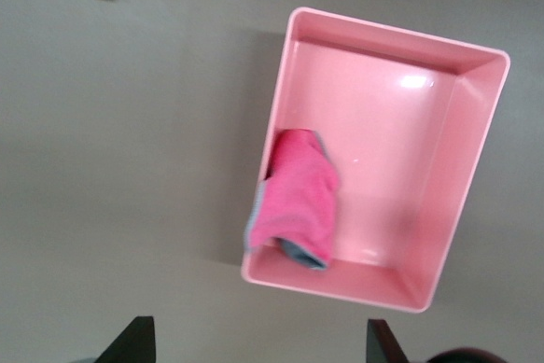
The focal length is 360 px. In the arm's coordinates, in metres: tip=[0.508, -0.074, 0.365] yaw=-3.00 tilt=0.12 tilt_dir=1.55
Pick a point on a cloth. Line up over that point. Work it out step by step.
Cloth: at (299, 203)
Going straight down, the gripper lands at: (280, 190)
Gap right in the image ≈ 0.022 m
Gap up in the image ≈ -0.018 m
Image right, in the arm's axes = (cos(yaw), sin(yaw)) = (cos(-3.00), sin(-3.00)) = (-0.990, -0.141)
Image up, in the arm's axes = (-sin(yaw), cos(yaw)) = (0.141, -0.990)
Move = gap right · image right + gap up · image up = 0.022 · (-0.990, -0.141) + (-0.018) · (0.141, -0.990) = (-0.024, 0.015) m
New position = tip + move = (0.508, -0.074) + (-0.024, 0.015) = (0.484, -0.059) m
Distance to move = √((-0.024)² + 0.015²) = 0.028 m
Lined up already (within 0.02 m)? 0.028 ≥ 0.02, so no
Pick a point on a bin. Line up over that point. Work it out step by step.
Bin: at (397, 128)
Going straight down, the gripper lands at: (280, 190)
Gap right in the image ≈ 0.161 m
Gap up in the image ≈ 0.069 m
Image right, in the arm's axes = (cos(yaw), sin(yaw)) = (cos(-3.00), sin(-3.00)) = (-0.990, -0.141)
Image up, in the arm's axes = (-sin(yaw), cos(yaw)) = (0.141, -0.990)
Move = gap right · image right + gap up · image up = 0.161 · (-0.990, -0.141) + 0.069 · (0.141, -0.990) = (-0.150, -0.091) m
New position = tip + move = (0.508, -0.074) + (-0.150, -0.091) = (0.358, -0.165) m
Distance to move = √((-0.150)² + (-0.091)²) = 0.175 m
Lined up already (within 0.02 m)? 0.175 ≥ 0.02, so no
